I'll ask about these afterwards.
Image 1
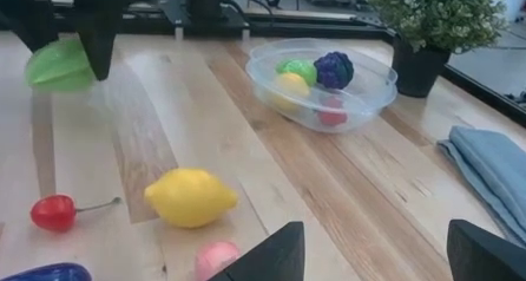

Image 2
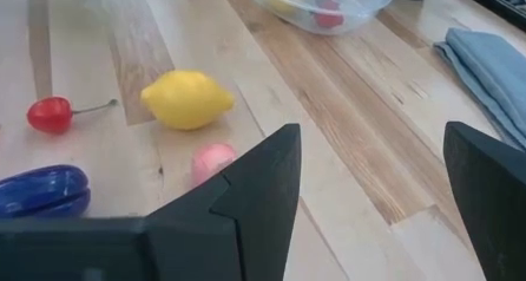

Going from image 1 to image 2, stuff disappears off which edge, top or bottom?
top
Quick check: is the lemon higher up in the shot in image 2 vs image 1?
yes
